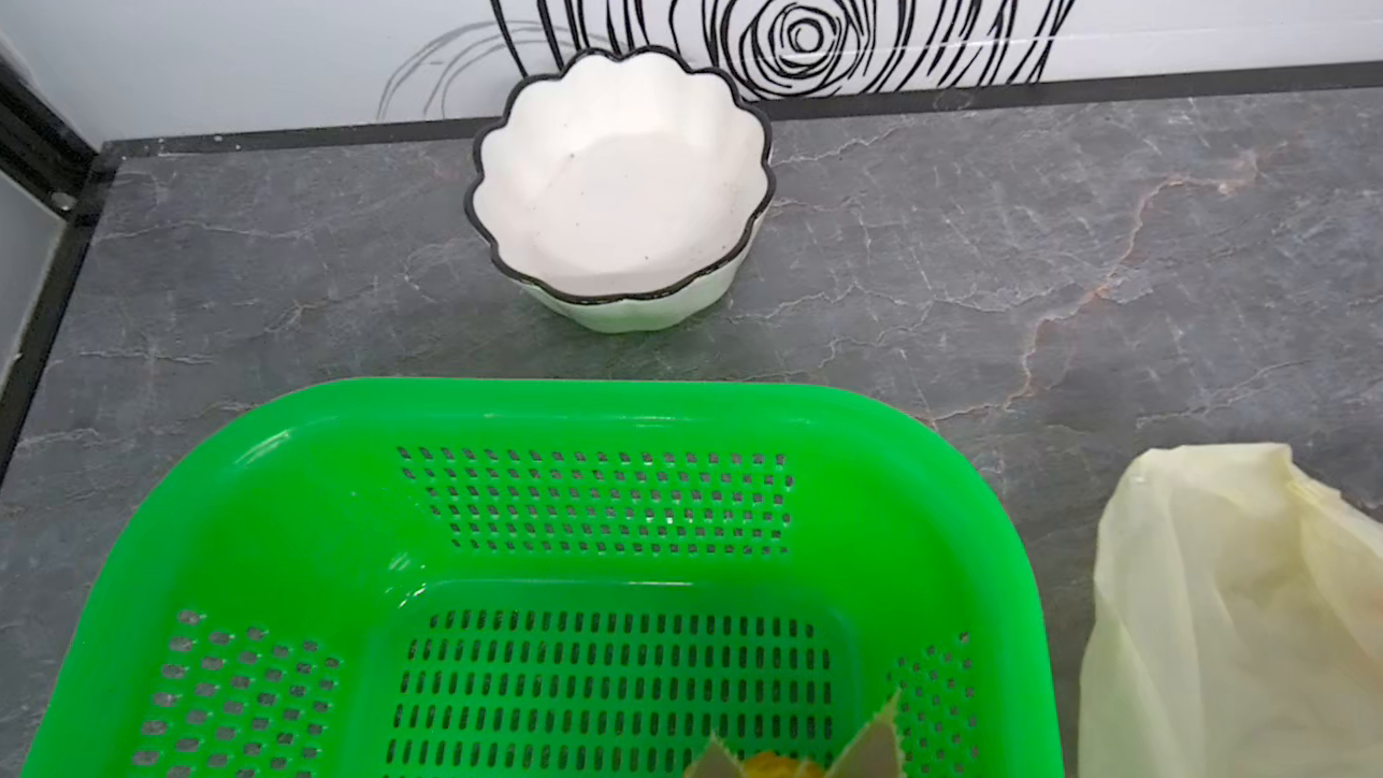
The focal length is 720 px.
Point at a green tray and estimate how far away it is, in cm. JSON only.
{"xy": [447, 601], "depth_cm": 29.2}
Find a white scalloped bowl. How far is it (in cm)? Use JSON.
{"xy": [619, 198], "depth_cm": 36.7}
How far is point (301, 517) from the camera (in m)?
0.24
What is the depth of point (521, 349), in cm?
34.3
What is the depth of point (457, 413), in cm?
22.6
